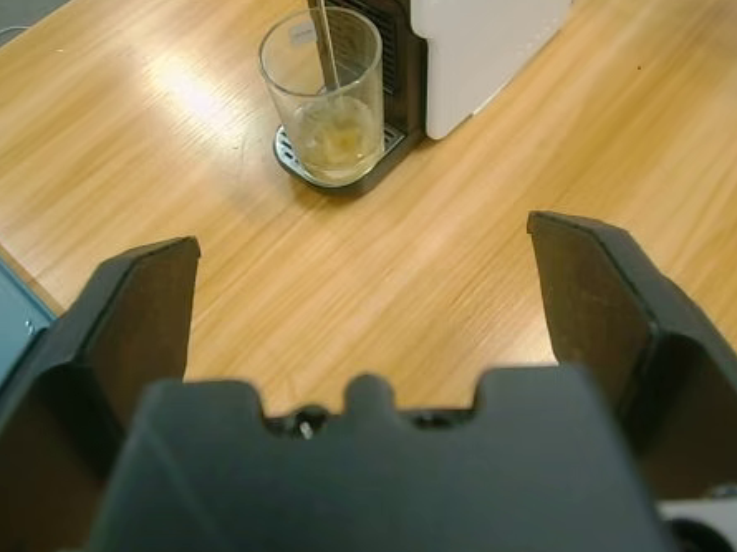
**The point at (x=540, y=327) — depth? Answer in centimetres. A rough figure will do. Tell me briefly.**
The point at (x=540, y=327) lies at roughly 31 cm from the camera.

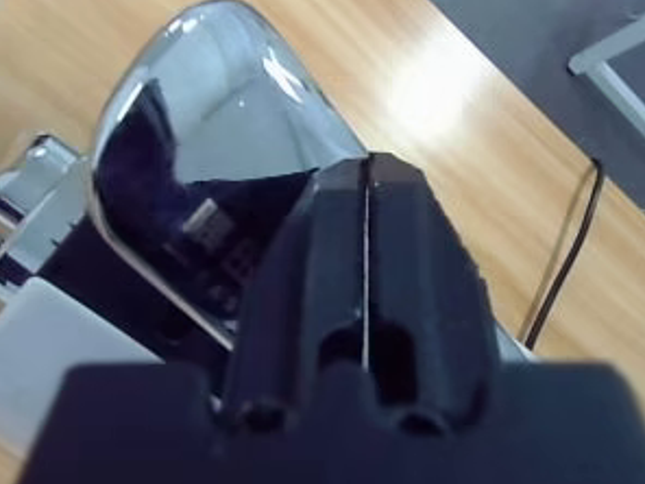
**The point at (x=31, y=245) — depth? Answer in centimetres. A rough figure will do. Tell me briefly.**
The point at (x=31, y=245) lies at roughly 15 cm from the camera.

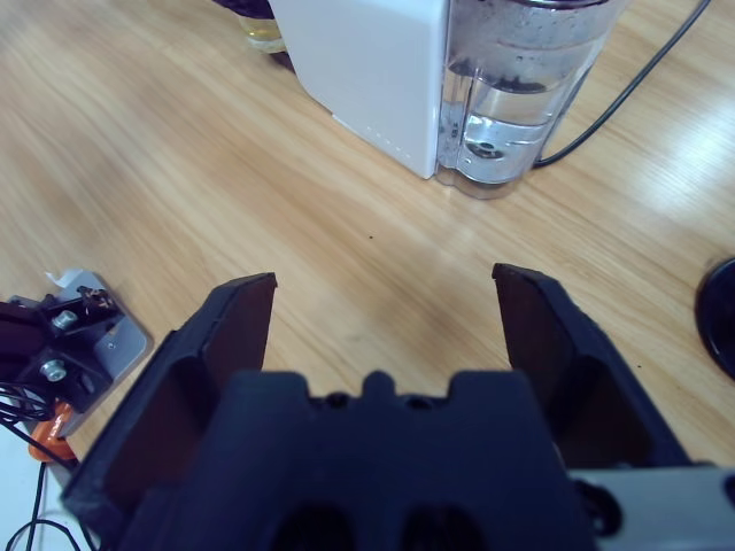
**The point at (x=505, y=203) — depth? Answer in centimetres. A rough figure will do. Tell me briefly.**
The point at (x=505, y=203) lies at roughly 30 cm from the camera.

